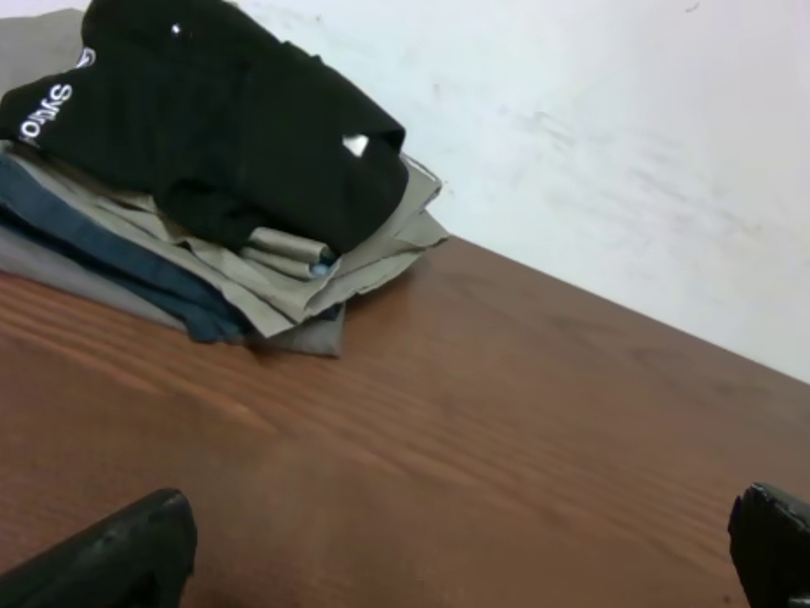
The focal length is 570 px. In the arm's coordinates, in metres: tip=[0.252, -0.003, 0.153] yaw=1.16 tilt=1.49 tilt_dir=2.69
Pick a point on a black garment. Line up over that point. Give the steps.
Black garment: pixel (203, 116)
Going straight down, the gripper lands: below the picture
Offset right in the picture ~ -0.142 m
Offset up in the picture ~ 0.276 m
Picture right, in the arm's axes = (cos(yaw), sin(yaw)) = (cos(1.16), sin(1.16)) = (0.399, 0.917)
Picture up, in the arm's axes = (-sin(yaw), cos(yaw)) = (-0.917, 0.399)
Move = offset right * picture right + offset up * picture up = -0.142 * (0.399, 0.917) + 0.276 * (-0.917, 0.399) = (-0.310, -0.020) m
Goal = tip + move = (0.252, -0.003) + (-0.310, -0.020) = (-0.058, -0.023) m
Length of the move = sqrt((-0.310)**2 + (-0.020)**2) = 0.311 m
Lined up before moving (within 0.02 m)? 0.311 >= 0.02, so no
